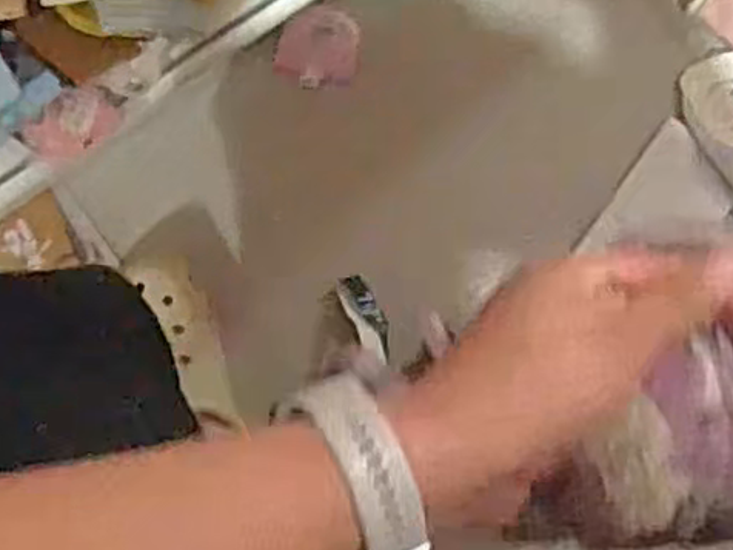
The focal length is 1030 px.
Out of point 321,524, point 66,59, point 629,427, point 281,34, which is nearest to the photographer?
point 321,524

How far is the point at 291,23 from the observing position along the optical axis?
2.678 ft

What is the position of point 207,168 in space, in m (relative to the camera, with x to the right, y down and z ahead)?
(-0.130, -0.087, 0.823)

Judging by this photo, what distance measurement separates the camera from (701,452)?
37.5 centimetres

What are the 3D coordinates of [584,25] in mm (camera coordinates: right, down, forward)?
(175, -202, 824)

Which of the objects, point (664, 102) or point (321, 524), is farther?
point (664, 102)

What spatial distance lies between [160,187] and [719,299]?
21.05 inches

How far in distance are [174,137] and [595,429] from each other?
532 mm

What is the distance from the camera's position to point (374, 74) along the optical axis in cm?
83.3

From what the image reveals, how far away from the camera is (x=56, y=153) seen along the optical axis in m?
0.701

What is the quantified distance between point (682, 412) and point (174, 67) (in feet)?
1.500

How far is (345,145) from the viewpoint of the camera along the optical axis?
84.5 centimetres

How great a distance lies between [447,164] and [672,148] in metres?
0.178

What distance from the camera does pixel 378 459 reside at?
31.2cm

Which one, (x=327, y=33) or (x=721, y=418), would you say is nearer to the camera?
(x=721, y=418)

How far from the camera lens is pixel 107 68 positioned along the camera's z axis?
26.75 inches

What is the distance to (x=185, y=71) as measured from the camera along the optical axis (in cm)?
70.4

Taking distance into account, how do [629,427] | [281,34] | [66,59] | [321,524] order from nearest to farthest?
[321,524]
[629,427]
[66,59]
[281,34]

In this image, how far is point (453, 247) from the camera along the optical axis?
2.819ft

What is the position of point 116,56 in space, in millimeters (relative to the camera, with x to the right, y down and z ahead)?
(-169, -148, 677)

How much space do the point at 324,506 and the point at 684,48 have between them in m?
0.628

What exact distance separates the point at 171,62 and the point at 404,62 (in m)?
0.216

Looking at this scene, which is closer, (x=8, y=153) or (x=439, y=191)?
(x=8, y=153)
